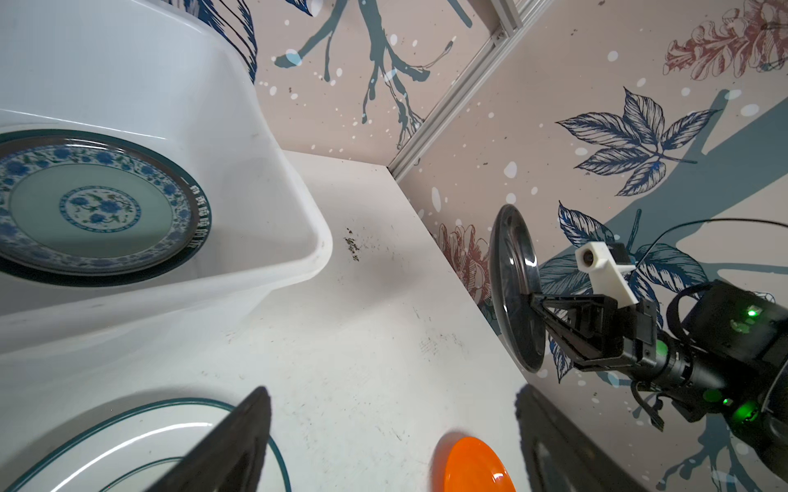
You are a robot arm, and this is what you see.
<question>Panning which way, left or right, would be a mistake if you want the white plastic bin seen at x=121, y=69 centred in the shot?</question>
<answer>right</answer>
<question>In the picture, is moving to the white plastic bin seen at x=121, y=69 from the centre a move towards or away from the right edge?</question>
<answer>away from</answer>
